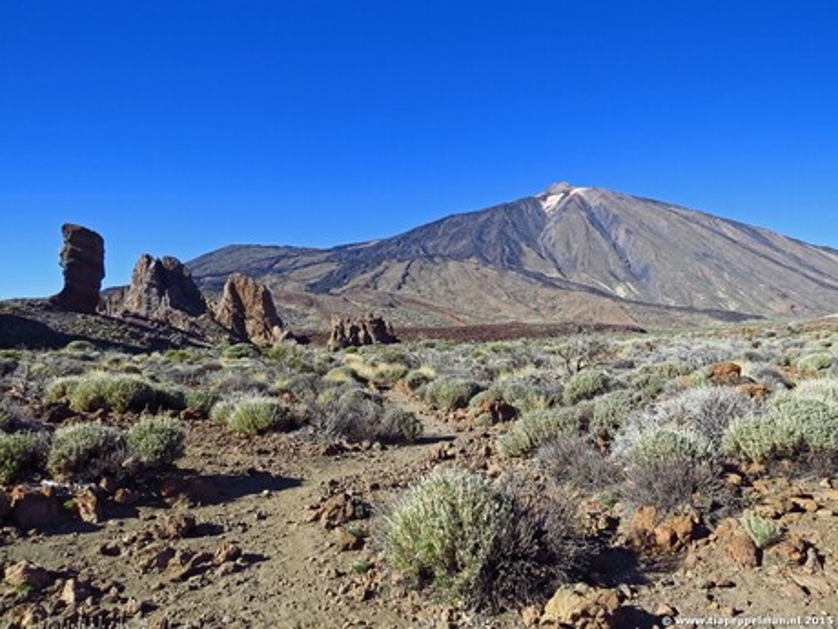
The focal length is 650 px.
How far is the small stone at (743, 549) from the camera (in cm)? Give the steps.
Edge pixels: (744, 532), (744, 567)
Actual span ≈ 22.7 cm
Span in pixels = 567 - 532 = 35 px
Distance from the camera = focal length × actual span / span in pixels = 650 × 22.7 / 35 = 421.6 cm
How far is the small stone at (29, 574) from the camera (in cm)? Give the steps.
Edge pixels: (3, 574), (50, 576)
Actual span ≈ 30.3 cm
Span in pixels = √((50 - 3)² + (576 - 574)²) = 47 px
Distance from the camera = focal length × actual span / span in pixels = 650 × 30.3 / 47 = 419.0 cm
